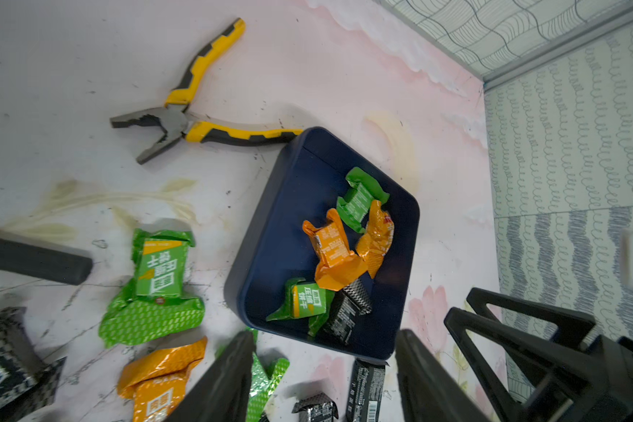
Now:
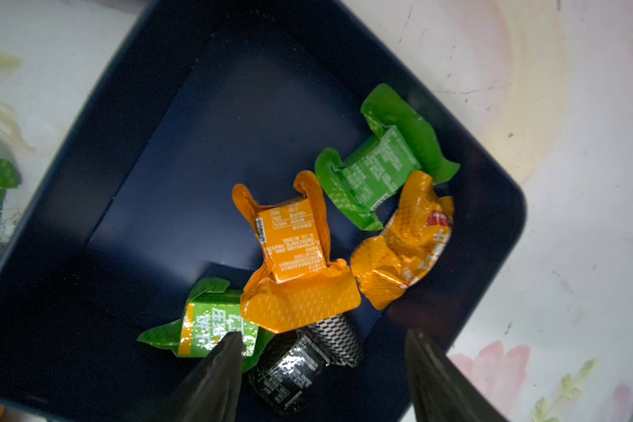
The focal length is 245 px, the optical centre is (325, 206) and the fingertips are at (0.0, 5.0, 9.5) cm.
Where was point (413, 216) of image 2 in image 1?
[376, 221]
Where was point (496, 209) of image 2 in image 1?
[407, 210]
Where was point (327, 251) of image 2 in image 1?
[347, 246]
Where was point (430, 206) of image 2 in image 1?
[383, 214]
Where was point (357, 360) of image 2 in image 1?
[371, 307]
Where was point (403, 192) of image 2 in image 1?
[370, 211]
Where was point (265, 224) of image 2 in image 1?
[320, 237]
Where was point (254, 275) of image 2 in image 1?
[317, 266]
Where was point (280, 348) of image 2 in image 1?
[337, 305]
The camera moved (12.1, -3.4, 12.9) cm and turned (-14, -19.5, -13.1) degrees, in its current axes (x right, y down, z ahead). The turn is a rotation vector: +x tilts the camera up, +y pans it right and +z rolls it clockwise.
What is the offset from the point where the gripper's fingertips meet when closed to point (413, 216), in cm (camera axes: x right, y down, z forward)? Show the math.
Same point in image 1: (376, 221)
Lens distortion: small
With the camera's turn undone = (376, 221) rotated by (14, 19.5, 13.1) degrees = (476, 182)
Parallax in x = 476 - 413 = 63 px
Pixels from centre = 476 - 325 = 151 px
Depth = (focal length × move right - pixels from centre × move ahead) / parallax = (245 × 12.1 - 151 × 12.9) / 63 = (2964.5 - 1947.9) / 63 = 1016.6 / 63 = 16.1 cm
Right of the camera = (x - centre x) × depth / focal length = (413 - 325) × 16.1 / 245 = 5.8 cm
Down from the camera = (y - centre y) × depth / focal length = (216 - 206) × 16.1 / 245 = 0.7 cm
Offset = (right, down, depth) - fingertips = (5.8, 0.7, 16.1) - (0.0, 5.0, 9.5) = (5.8, -4.3, 6.6) cm
Would the fingertips close on that exact spot? no
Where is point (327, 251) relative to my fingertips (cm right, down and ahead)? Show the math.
Same point in image 1: (347, 246)
Lens distortion: small
With the camera's turn undone = (347, 246) rotated by (14, 19.5, 13.1) degrees = (432, 201)
Parallax in x = 432 - 327 = 105 px
Pixels from centre = 432 - 325 = 107 px
Depth = (focal length × move right - pixels from centre × move ahead) / parallax = (245 × 12.1 - 107 × 12.9) / 105 = (2964.5 - 1380.3) / 105 = 1584.2 / 105 = 15.1 cm
Right of the camera ≈ 0.2 cm
Down from the camera ≈ 2.6 cm
Offset = (right, down, depth) - fingertips = (0.2, 2.6, 15.1) - (0.0, 5.0, 9.5) = (0.2, -2.4, 5.6) cm
Would the fingertips close on that exact spot? no
